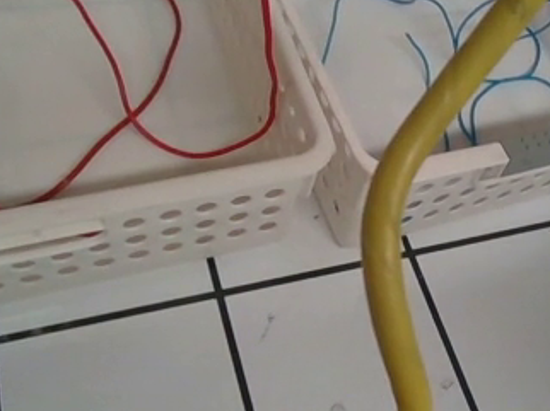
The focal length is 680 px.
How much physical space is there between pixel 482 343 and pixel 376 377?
0.057m

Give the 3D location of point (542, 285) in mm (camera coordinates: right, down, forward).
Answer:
(140, 42, 339)

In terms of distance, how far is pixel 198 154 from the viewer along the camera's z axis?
360 mm

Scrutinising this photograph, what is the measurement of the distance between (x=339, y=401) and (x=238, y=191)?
106mm

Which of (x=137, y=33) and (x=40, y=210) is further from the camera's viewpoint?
(x=137, y=33)

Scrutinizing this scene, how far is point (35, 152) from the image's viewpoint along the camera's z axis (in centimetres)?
35.3

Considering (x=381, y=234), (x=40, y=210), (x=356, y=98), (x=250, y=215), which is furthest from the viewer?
(x=356, y=98)

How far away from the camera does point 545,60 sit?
1.398ft

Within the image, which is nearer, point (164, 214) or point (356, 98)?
point (164, 214)

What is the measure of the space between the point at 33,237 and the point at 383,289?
214 mm

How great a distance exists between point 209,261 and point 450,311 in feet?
0.397

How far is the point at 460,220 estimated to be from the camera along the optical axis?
0.357m

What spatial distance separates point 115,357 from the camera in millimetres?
302

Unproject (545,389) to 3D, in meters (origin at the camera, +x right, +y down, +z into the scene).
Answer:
(0.130, 0.089, 0.309)

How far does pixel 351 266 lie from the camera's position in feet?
1.104

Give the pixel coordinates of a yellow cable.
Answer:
[400, 333]

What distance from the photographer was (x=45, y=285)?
306 millimetres

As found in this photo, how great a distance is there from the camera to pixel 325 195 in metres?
0.332
